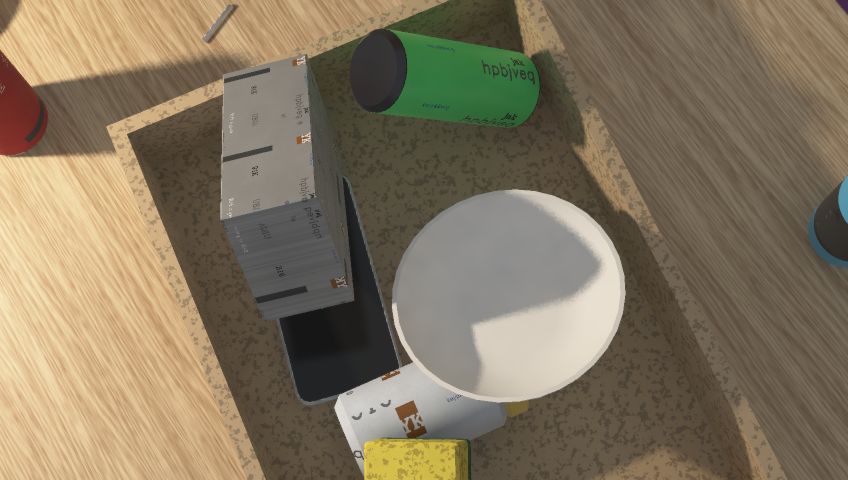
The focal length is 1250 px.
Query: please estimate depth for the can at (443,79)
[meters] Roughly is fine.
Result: 0.79
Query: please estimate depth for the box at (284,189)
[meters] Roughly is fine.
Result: 0.73
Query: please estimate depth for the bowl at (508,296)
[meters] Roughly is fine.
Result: 0.81
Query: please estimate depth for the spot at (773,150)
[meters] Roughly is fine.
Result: 0.89
